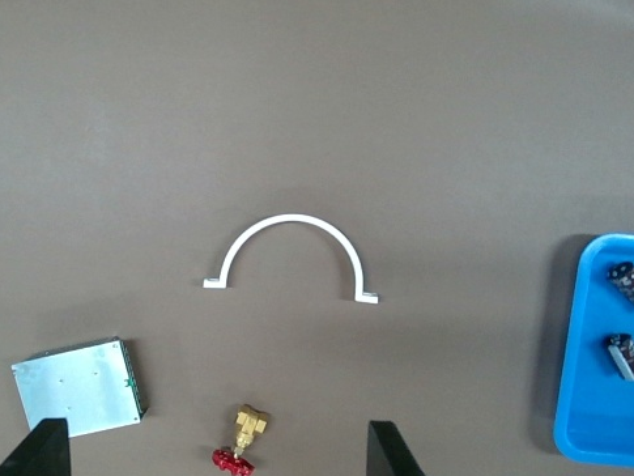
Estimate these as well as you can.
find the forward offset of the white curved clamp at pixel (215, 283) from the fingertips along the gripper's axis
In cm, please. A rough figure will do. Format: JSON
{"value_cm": 41}

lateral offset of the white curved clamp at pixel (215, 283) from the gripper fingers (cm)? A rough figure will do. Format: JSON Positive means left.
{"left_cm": 3}

